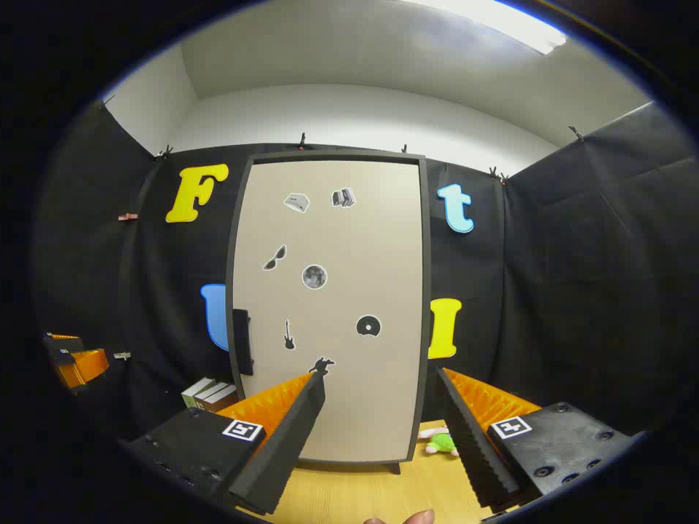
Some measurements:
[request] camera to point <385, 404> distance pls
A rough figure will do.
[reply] 0.37 m.
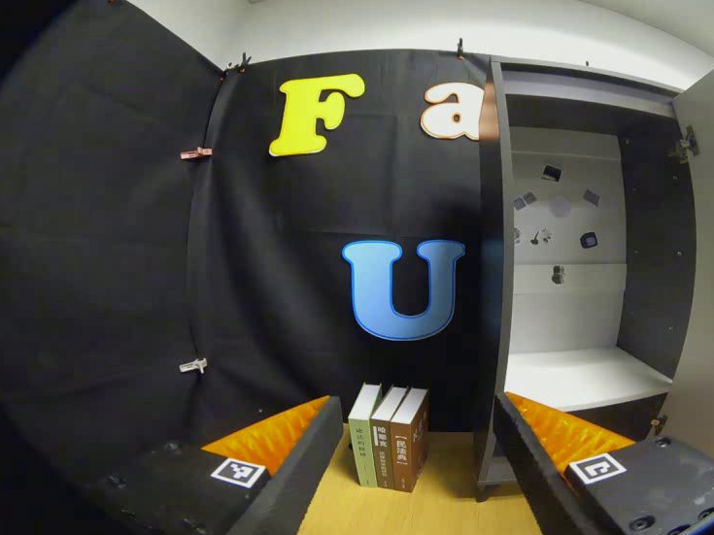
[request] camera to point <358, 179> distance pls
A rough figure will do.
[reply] 0.85 m.
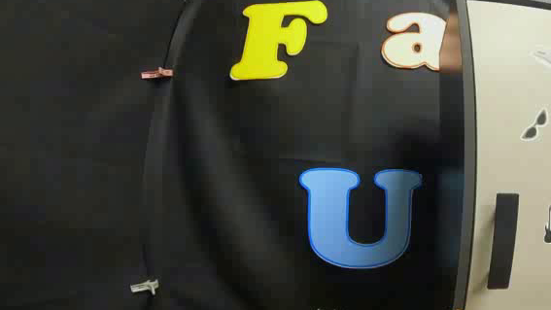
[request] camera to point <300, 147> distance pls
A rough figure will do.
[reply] 0.87 m.
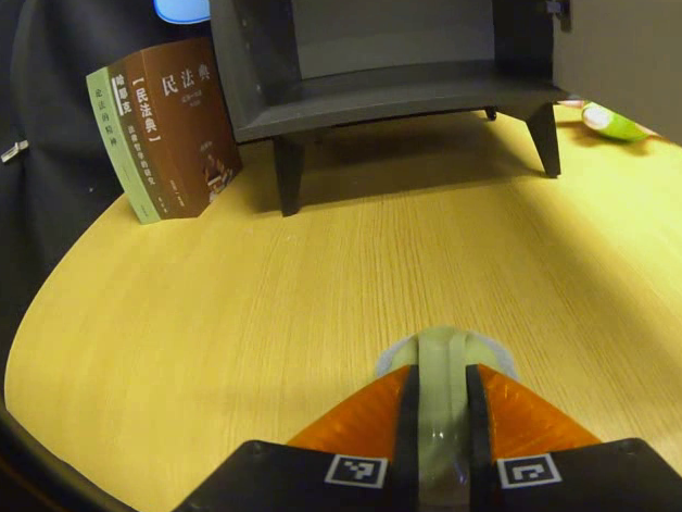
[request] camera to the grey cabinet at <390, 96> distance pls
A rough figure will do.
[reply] 0.32 m.
